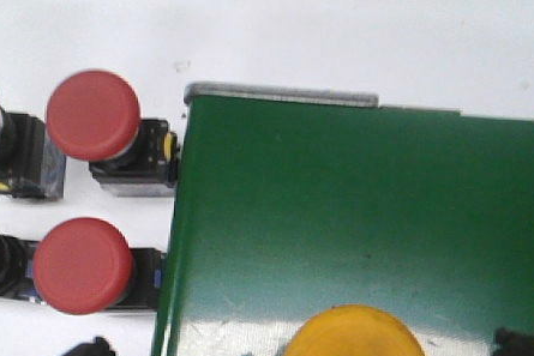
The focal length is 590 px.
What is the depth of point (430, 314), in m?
0.22
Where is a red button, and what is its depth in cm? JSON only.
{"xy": [83, 259], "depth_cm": 22.7}
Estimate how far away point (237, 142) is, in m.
0.24
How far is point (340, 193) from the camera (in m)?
0.23
